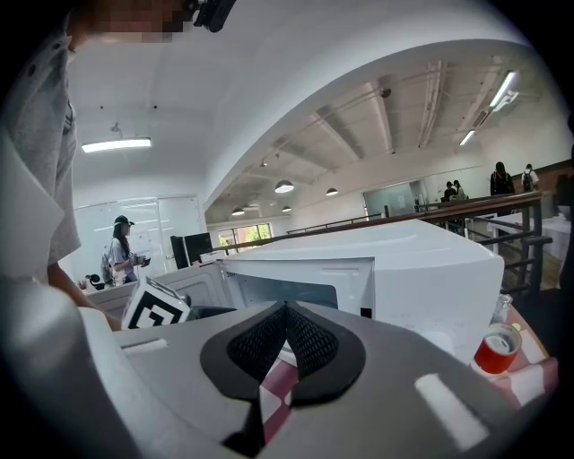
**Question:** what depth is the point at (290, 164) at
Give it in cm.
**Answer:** 416 cm

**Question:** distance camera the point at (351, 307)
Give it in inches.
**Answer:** 5 in

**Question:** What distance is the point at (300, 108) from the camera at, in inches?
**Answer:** 41 in

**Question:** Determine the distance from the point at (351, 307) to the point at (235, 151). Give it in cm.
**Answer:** 224 cm

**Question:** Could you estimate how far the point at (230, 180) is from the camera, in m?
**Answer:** 2.23 m

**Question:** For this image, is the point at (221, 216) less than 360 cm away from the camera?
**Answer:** no

